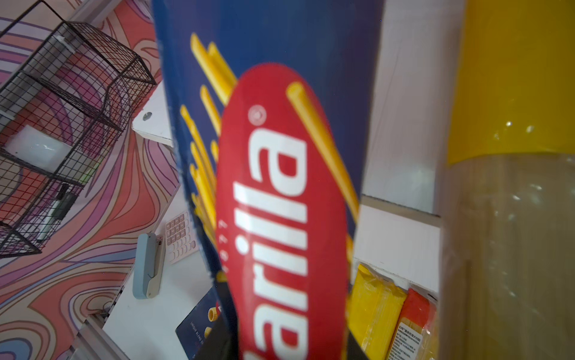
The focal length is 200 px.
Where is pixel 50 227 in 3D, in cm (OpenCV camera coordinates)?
(-39.1, 7.9, 35.0)

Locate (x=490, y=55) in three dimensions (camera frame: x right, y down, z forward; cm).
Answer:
(12.0, -6.4, 11.3)

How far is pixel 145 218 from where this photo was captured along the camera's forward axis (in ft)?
2.101

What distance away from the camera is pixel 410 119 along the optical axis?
0.462 ft

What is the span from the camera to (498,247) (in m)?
0.081

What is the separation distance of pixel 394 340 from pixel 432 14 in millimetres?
427

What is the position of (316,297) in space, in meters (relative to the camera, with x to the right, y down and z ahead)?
(0.010, 0.026, 0.048)

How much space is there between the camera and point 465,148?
10.6 cm

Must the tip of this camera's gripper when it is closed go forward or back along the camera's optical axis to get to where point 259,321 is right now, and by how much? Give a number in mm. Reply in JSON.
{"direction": "back", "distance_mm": 43}

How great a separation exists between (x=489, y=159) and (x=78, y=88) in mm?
635

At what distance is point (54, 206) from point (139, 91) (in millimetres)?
321

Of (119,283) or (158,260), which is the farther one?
(119,283)

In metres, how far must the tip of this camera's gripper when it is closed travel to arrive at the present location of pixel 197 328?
0.398

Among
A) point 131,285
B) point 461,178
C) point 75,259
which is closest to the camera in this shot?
point 461,178

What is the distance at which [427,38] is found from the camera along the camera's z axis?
0.540 feet

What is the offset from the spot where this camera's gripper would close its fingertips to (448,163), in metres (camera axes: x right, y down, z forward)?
(0.101, -0.059, 0.021)

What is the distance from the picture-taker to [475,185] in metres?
0.096

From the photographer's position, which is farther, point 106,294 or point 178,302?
point 106,294

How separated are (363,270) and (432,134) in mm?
342

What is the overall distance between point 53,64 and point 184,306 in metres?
0.541

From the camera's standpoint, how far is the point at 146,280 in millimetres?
504

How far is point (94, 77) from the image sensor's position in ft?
1.459

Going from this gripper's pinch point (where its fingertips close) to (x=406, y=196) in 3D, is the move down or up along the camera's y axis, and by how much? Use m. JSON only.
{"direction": "up", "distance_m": 0.040}

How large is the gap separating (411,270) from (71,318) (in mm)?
811

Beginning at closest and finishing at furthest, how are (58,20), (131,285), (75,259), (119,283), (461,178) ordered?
1. (461,178)
2. (58,20)
3. (75,259)
4. (131,285)
5. (119,283)

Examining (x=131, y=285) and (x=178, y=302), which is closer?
(x=178, y=302)

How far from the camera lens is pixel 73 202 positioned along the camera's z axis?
361 millimetres
